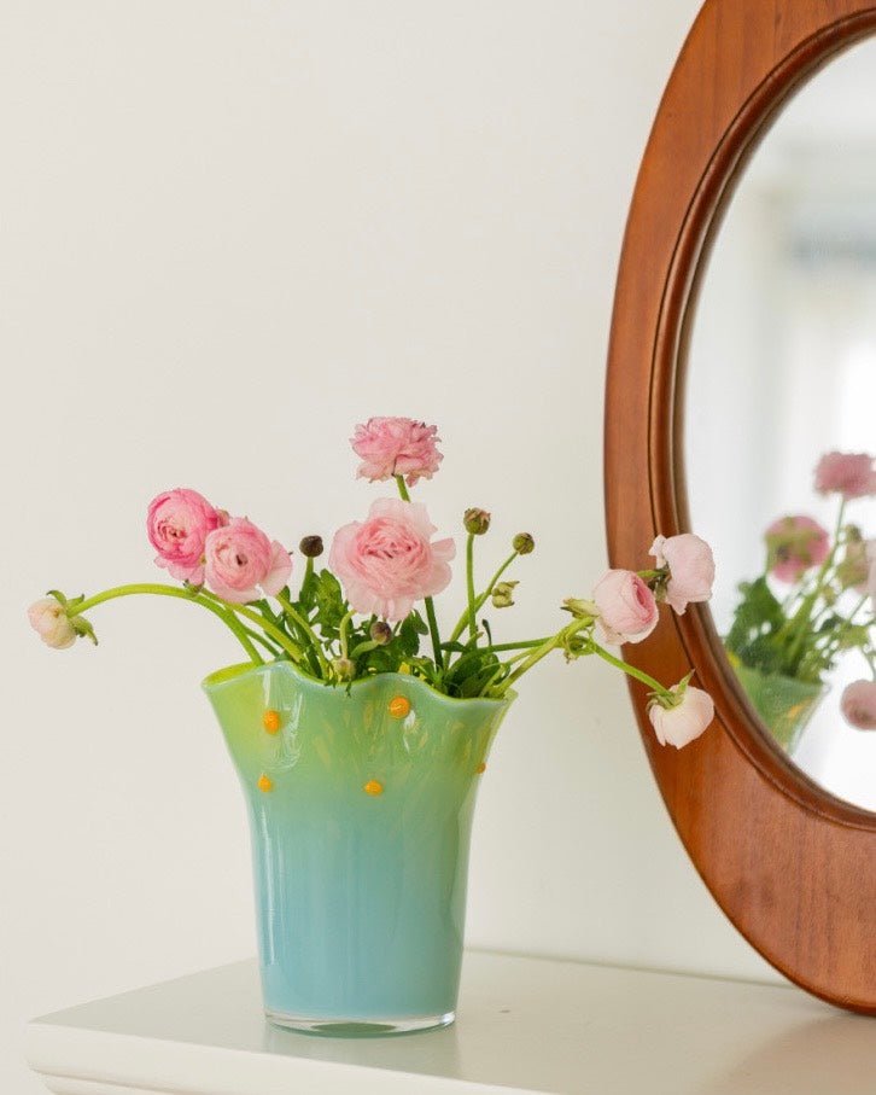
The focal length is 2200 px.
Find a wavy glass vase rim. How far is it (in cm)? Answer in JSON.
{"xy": [360, 683], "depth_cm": 121.2}
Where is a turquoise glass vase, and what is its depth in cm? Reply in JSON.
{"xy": [356, 839], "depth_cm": 122.2}
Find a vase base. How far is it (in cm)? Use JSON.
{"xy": [358, 1024], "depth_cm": 122.2}
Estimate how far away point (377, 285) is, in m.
1.500
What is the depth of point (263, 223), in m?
1.548
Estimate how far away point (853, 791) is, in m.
1.267
